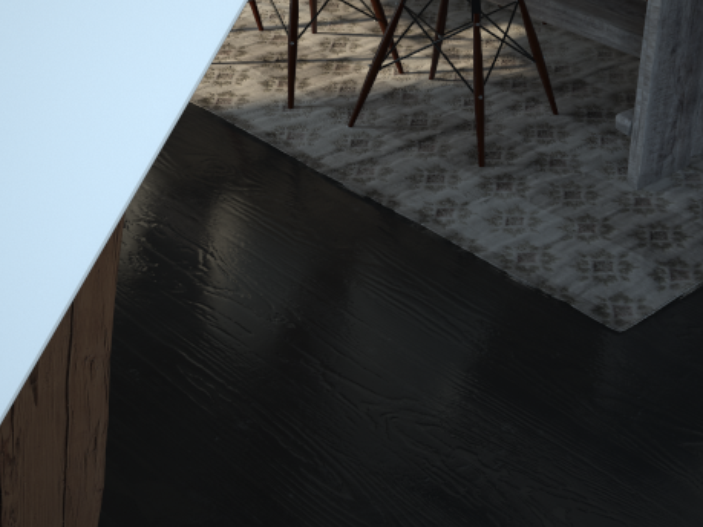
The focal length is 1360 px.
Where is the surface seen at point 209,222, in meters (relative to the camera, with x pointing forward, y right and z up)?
(3.04, -0.31, 0.09)

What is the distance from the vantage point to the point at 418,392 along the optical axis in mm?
2496

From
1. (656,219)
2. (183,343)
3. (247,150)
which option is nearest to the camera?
(183,343)

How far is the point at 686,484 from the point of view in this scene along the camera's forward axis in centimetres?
227

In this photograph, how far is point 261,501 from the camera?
223cm

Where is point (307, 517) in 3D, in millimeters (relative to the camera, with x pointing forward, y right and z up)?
(2201, -70, -408)

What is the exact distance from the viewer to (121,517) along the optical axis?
2204 mm

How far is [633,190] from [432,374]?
903mm

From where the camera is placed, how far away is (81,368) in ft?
3.44

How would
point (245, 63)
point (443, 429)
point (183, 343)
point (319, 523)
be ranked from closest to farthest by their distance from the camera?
point (319, 523)
point (443, 429)
point (183, 343)
point (245, 63)

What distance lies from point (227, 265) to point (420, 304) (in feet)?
1.40

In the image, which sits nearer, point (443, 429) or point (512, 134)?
point (443, 429)

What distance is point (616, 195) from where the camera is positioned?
3164 millimetres

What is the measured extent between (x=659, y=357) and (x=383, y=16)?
1.48 meters

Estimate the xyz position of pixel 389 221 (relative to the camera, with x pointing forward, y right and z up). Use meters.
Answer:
(3.06, 0.09, 0.09)

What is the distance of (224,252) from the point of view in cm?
293

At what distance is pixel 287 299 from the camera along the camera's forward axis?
2767 millimetres

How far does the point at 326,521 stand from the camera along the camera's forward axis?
2.19 meters

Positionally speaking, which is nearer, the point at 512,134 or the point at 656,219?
the point at 656,219

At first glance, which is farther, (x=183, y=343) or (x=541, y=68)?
(x=541, y=68)

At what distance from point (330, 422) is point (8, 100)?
7.11 feet

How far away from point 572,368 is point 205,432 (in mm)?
699

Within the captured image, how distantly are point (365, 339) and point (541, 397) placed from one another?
37cm
